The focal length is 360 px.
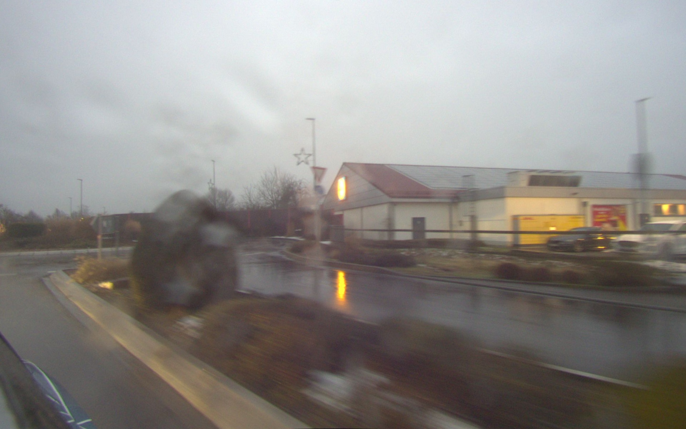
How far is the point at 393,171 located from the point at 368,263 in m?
27.3

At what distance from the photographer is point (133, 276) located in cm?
886

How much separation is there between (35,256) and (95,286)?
1227cm

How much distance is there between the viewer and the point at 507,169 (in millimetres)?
26427

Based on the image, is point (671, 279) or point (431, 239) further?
point (431, 239)

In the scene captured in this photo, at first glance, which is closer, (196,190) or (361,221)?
(196,190)

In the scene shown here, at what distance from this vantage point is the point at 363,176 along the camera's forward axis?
34.0 m

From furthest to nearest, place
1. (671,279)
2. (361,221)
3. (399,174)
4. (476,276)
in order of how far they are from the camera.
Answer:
(399,174) > (361,221) > (476,276) > (671,279)

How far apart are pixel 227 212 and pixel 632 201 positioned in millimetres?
31985

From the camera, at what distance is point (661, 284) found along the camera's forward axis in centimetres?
730

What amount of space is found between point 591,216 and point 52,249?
33.5m

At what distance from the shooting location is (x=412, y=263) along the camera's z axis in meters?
11.3

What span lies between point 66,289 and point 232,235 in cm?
477

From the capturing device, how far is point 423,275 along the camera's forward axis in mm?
9789

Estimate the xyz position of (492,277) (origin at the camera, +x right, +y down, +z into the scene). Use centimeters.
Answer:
(407, 166, 940)

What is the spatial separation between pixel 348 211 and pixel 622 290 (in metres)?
31.6

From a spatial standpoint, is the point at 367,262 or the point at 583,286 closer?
the point at 583,286

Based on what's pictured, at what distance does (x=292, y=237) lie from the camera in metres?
31.8

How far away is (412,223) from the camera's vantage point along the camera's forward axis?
2813 cm

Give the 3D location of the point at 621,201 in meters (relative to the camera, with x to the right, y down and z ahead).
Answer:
(21.17, -0.88, 26.61)

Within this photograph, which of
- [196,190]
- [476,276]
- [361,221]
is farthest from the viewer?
[361,221]

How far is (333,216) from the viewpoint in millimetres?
28440

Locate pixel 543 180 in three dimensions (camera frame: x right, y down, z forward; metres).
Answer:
(15.23, -2.37, 26.31)
